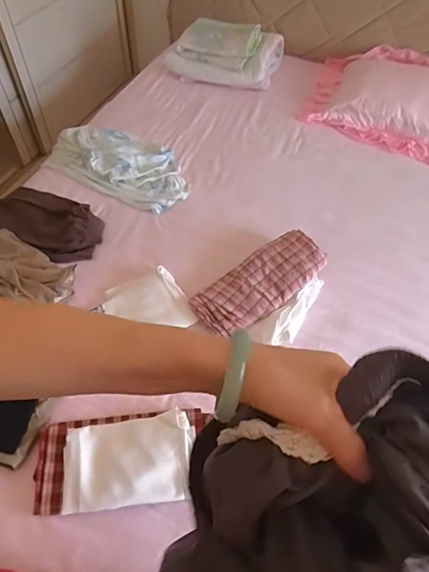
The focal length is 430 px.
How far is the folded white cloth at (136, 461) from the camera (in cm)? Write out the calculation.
Endpoints: (63, 469), (190, 453)
Actual size ≈ 24.9 cm
Size in the image = √((190 − 63)² + (469 − 453)²) = 128 px
Distance from the camera = focal length × actual size ÷ size in the image = 430 × 24.9 ÷ 128 = 83.6 cm
